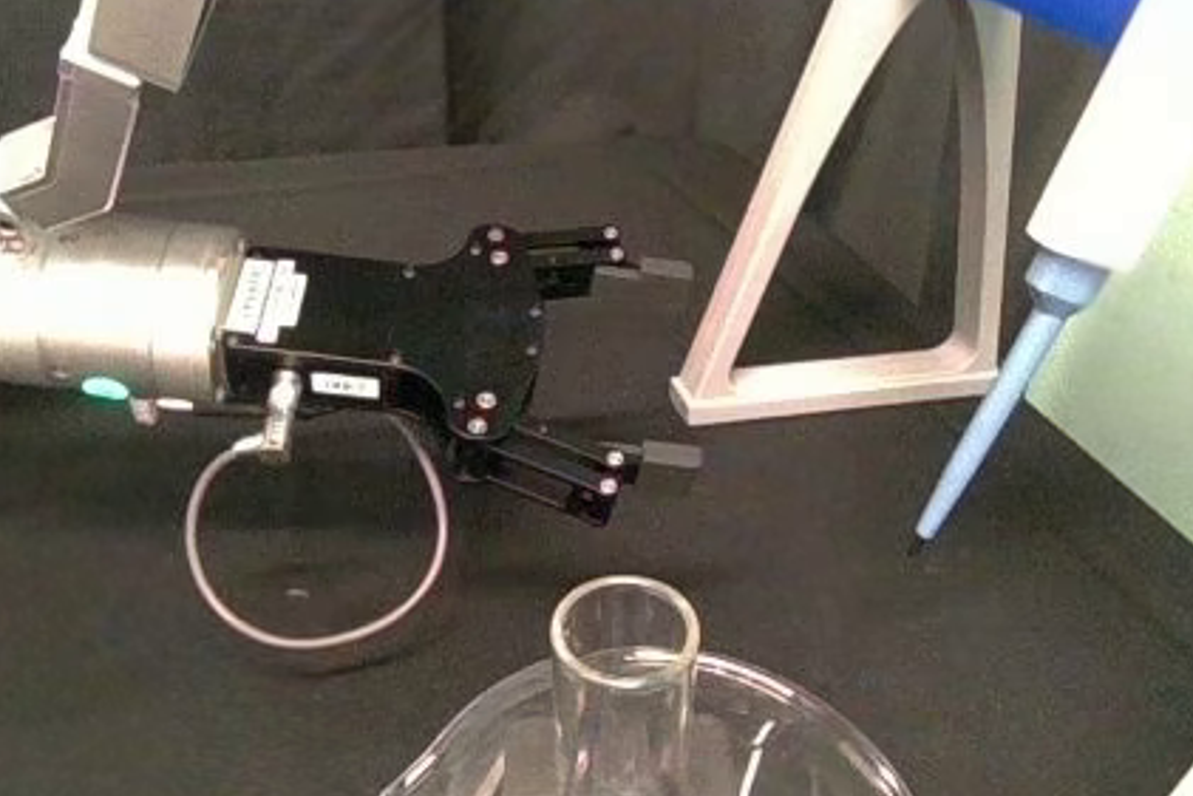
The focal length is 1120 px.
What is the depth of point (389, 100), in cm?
75.2
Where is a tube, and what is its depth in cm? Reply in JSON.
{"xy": [624, 633], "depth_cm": 14.3}
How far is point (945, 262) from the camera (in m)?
0.896
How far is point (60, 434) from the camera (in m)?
0.479
